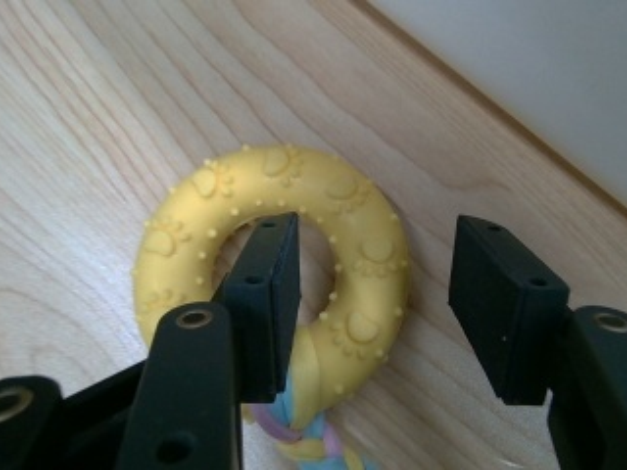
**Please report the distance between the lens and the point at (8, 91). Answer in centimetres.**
14.0

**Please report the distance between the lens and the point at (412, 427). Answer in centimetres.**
11.1

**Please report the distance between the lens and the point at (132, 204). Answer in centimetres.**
12.9

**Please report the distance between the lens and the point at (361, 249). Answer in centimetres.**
10.1

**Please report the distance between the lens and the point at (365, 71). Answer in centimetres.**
13.4

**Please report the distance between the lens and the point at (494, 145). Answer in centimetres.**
12.6

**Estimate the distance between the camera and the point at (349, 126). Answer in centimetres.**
13.1

